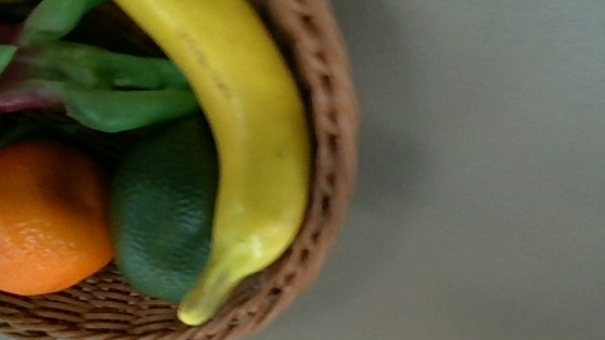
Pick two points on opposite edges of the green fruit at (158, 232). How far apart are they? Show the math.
Real size ≈ 7.7 cm
Endpoints: (151, 296), (172, 124)
Size in pixels = √((172 − 151)² + (296 − 124)²) = 173 px
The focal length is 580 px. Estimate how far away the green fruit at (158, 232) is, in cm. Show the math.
Distance from the camera = focal length × real size / size in pixels = 580 × 7.7 / 173 = 25.8 cm
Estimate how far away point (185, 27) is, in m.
0.22
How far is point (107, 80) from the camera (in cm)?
24.4
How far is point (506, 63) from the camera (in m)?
0.28
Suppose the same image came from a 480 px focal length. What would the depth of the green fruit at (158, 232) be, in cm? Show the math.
Distance from the camera = focal length × real size / size in pixels = 480 × 7.7 / 173 = 21.4 cm
